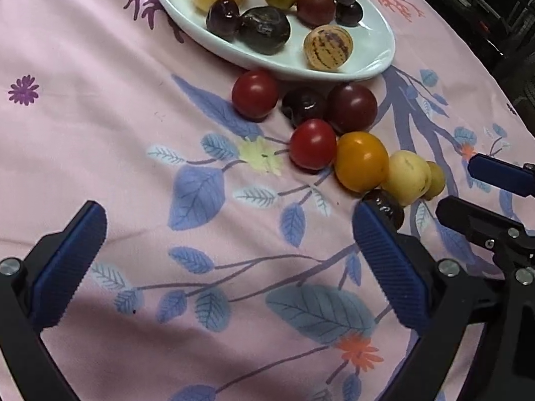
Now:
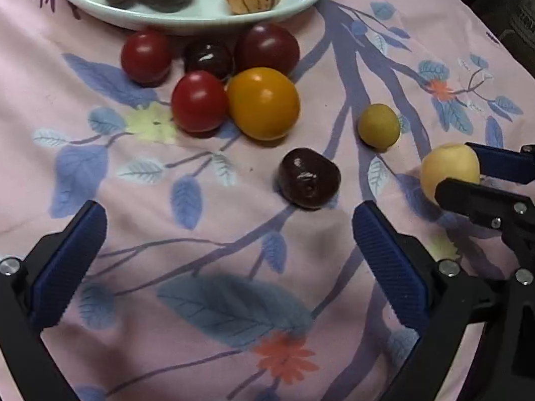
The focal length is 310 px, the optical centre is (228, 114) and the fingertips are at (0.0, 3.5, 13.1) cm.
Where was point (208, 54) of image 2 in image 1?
[312, 103]
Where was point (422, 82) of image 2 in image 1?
[456, 145]
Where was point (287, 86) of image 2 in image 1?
[381, 152]
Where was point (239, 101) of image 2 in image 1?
[343, 152]
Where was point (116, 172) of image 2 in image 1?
[233, 194]
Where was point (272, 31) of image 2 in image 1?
[359, 92]
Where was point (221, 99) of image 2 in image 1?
[334, 148]
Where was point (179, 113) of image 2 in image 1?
[297, 152]
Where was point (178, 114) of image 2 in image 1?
[296, 153]
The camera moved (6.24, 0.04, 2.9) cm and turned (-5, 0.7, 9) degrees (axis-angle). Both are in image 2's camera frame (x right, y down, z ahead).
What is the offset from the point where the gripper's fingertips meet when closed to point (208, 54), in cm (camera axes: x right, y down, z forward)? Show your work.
Match in image 1: (312, 103)
Lens distortion: small
Corrected for the turn = (312, 103) rotated by (5, -0.7, -9) degrees = (304, 63)
Parallax in x = 304 − 208 = 96 px
Pixels from centre = 304 − 228 = 76 px
Depth = (focal length × move right − pixels from centre × move ahead) ÷ parallax = (310 × 6.24 − 76 × 2.9) ÷ 96 = (1934.4 − 220.4) ÷ 96 = 1714 ÷ 96 = 17.9 cm
Right of the camera ≈ -1.1 cm
Down from the camera ≈ -3.6 cm
Offset = (right, down, depth) − fingertips = (-1.1, -3.6, 17.9) − (0.0, 3.5, 13.1) = (-1.1, -7.1, 4.8) cm
Would the fingertips close on that exact spot? no
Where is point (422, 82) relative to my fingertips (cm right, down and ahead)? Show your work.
Match in image 1: (456, 145)
Lens distortion: too large to triangulate
Depth ≈ 21.9 cm
Right of the camera ≈ 16.0 cm
Down from the camera ≈ -2.7 cm
Offset = (right, down, depth) − fingertips = (16.0, -2.7, 21.9) − (0.0, 3.5, 13.1) = (16.0, -6.2, 8.8) cm
Would the fingertips close on that exact spot? no
